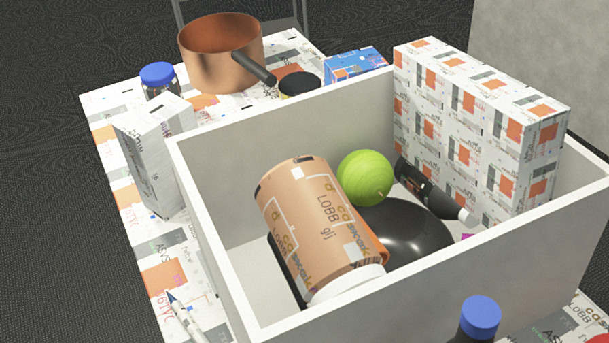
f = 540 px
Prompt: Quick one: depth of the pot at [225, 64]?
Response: The depth is 41.3 inches.

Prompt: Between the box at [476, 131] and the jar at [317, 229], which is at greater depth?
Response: It would be the box.

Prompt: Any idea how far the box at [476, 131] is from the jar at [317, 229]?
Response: approx 8.8 inches

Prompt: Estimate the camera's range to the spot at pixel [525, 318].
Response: That's 25.8 inches.

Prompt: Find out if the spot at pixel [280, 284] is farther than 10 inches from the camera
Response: yes

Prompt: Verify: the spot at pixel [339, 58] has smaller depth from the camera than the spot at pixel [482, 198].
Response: no

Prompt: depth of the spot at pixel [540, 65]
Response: 79.3 inches, roughly.

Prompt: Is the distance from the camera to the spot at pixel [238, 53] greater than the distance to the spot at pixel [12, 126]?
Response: no

